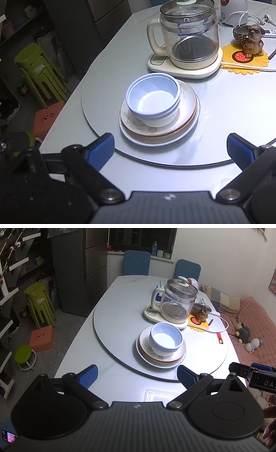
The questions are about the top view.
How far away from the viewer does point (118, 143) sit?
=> 51.4 cm
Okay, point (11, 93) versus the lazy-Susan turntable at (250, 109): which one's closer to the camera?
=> the lazy-Susan turntable at (250, 109)
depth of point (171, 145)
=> 46.3 cm
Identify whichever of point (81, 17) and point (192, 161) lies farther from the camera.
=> point (81, 17)
